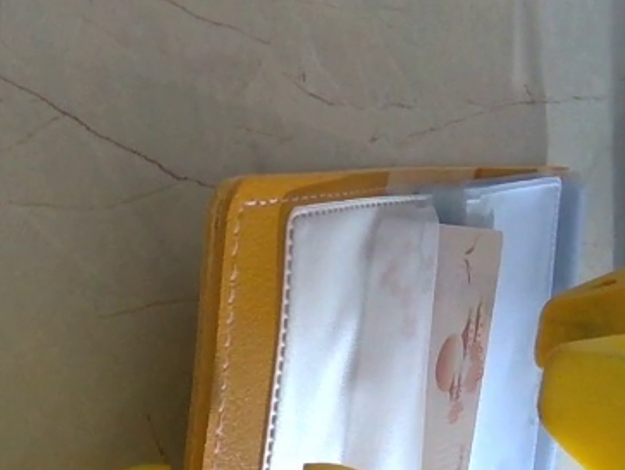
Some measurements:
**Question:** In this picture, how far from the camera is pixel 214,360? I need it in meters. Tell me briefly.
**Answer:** Pixel 214,360 lies at roughly 0.093 m from the camera.

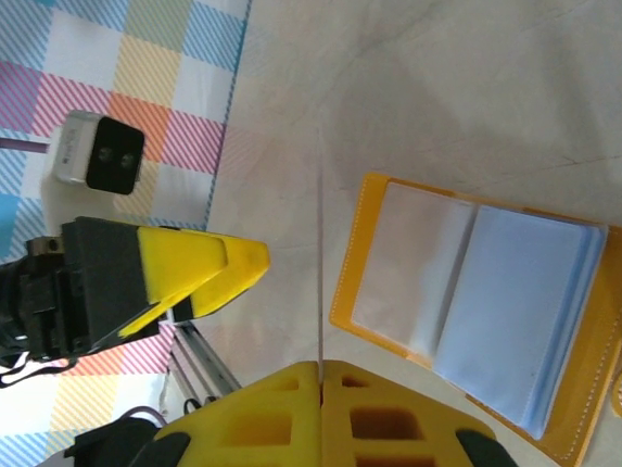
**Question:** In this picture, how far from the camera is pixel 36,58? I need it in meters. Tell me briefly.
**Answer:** Pixel 36,58 lies at roughly 0.577 m from the camera.

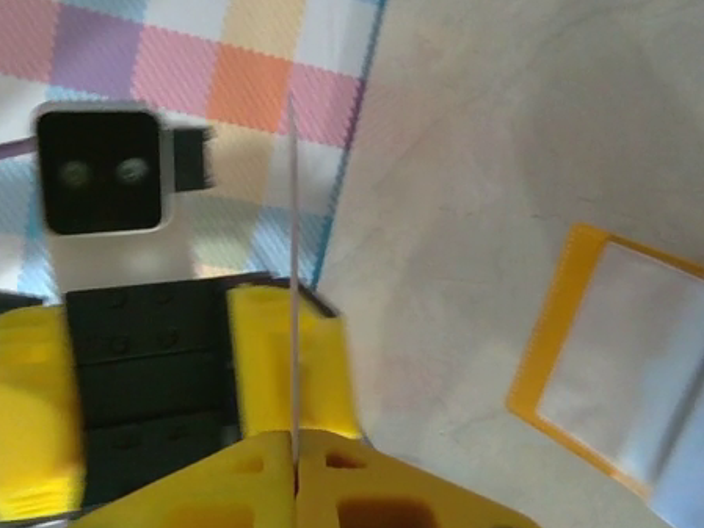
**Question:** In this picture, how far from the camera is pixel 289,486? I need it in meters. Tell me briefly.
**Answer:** Pixel 289,486 lies at roughly 0.073 m from the camera.

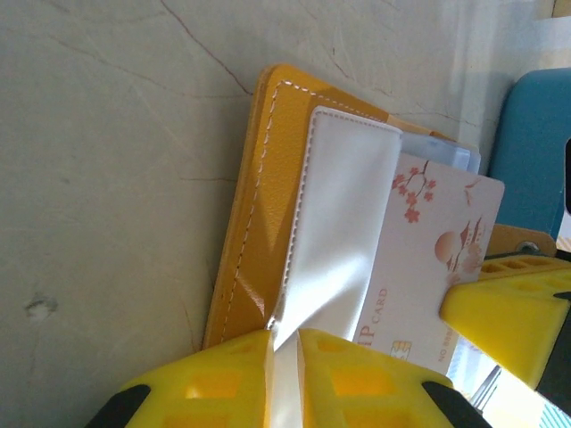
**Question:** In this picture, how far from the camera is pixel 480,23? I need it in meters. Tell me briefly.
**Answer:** Pixel 480,23 lies at roughly 0.172 m from the camera.

